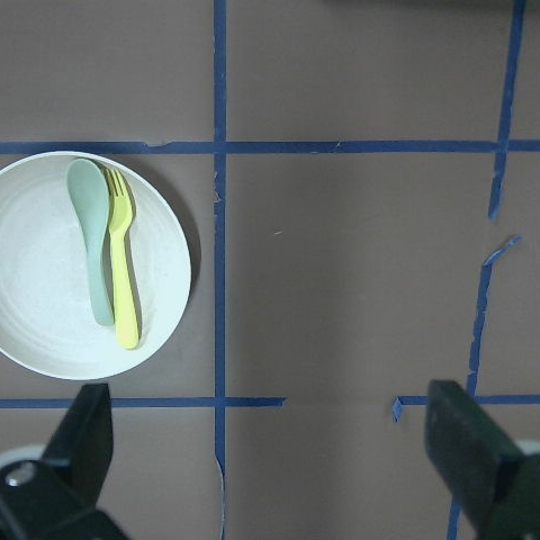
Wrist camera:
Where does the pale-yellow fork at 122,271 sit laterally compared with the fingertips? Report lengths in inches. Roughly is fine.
Roughly 4in to the left.
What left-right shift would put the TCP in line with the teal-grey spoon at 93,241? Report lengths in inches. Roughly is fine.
Maybe 5in to the left.
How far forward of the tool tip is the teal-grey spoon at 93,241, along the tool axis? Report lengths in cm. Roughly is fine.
29cm from the fingertips.
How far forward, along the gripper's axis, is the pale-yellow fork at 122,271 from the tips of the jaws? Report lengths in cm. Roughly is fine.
Around 29cm forward.
